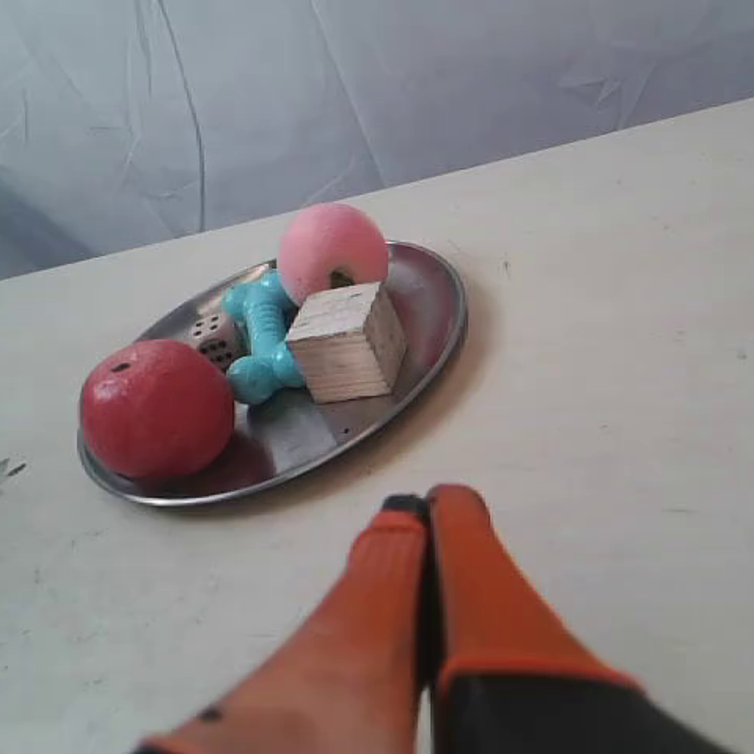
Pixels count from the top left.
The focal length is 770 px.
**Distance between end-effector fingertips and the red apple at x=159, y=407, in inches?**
around 13.2 inches

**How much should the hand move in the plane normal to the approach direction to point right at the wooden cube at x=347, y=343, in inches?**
left: 1.7 inches, then down: 3.1 inches

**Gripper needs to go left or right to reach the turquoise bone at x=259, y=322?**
left

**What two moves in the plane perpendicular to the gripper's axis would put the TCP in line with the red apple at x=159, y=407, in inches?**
left: 5.7 inches, then down: 4.2 inches

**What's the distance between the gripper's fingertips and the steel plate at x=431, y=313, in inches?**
around 15.5 inches

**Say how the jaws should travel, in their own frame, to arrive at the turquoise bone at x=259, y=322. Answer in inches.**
left: 4.4 inches, then down: 3.8 inches, then forward: 15.5 inches

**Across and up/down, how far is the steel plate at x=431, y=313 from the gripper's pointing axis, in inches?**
right: 0.1 inches, then down: 3.4 inches

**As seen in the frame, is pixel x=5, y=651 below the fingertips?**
yes

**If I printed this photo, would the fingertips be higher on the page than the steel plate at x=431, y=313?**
no

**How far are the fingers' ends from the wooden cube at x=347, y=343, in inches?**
around 12.6 inches

